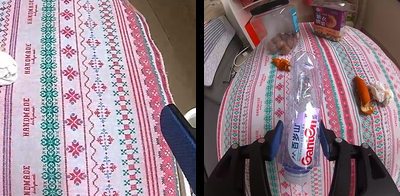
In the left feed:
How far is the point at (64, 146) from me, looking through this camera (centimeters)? I'd say 22.3 cm.
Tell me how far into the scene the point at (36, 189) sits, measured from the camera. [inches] Maybe 8.0 in.
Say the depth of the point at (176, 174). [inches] I'd say 9.3 in.
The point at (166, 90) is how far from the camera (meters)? 0.282 m.
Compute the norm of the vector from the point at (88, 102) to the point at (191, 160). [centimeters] Looks like 16.9 cm.
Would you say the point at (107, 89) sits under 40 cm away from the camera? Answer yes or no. yes
